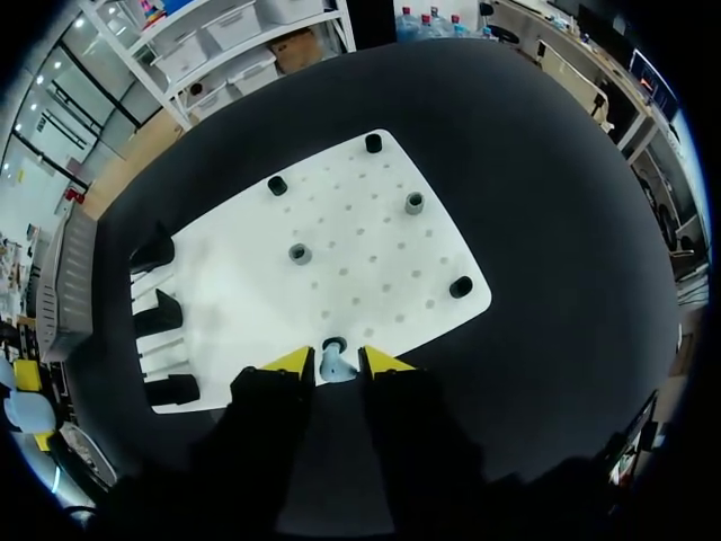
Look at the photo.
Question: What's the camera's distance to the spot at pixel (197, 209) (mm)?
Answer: 193

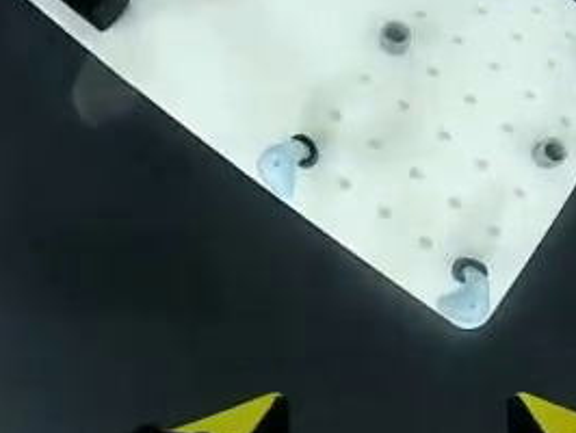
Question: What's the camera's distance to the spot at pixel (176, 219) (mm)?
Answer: 194

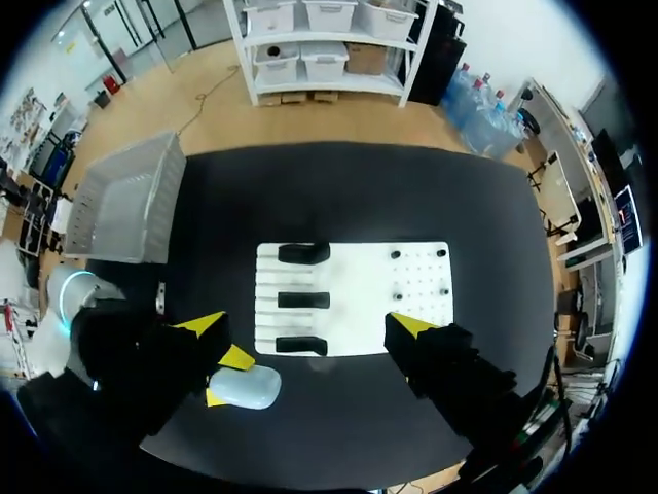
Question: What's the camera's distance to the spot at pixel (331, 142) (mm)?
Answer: 366

